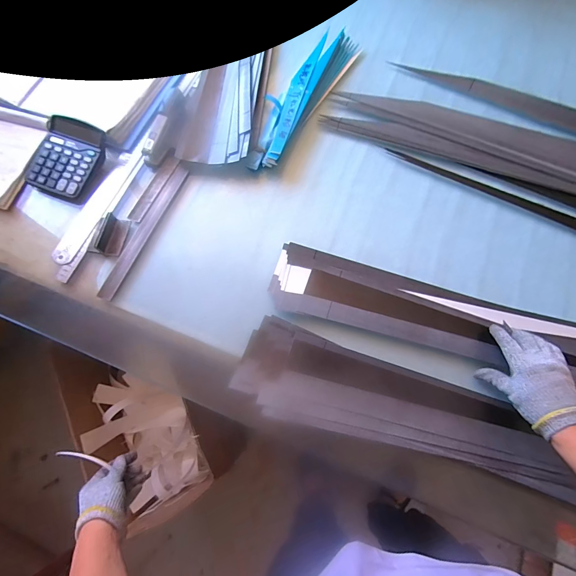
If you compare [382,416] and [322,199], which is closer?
[382,416]

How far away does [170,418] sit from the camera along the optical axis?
0.942 m

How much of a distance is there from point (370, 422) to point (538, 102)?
0.758 meters

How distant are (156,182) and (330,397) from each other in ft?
1.679

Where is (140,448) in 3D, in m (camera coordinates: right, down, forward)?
(-0.416, 0.452, 0.891)

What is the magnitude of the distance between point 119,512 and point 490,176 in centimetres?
85.7

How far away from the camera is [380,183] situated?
0.637m

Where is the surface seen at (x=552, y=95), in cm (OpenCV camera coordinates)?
(61.8, -44.9, 74.0)

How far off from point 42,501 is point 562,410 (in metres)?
1.544

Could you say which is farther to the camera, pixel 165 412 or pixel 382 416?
pixel 165 412

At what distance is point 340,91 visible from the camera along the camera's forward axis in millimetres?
709

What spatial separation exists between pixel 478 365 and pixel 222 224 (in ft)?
1.645

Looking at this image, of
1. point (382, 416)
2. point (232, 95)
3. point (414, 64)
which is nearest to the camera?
point (382, 416)

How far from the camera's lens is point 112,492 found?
0.458 metres

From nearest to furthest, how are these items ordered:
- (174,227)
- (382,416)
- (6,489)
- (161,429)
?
(382,416)
(174,227)
(161,429)
(6,489)

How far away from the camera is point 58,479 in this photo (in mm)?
1157

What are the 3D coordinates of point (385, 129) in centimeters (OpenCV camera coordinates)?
(20.6, -33.6, 67.3)

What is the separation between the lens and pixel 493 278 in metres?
0.565

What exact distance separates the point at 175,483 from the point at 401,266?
81.6cm

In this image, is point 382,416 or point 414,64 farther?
point 414,64

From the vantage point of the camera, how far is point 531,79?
2.468 ft

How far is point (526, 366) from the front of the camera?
42.9cm

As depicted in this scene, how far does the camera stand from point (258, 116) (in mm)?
682
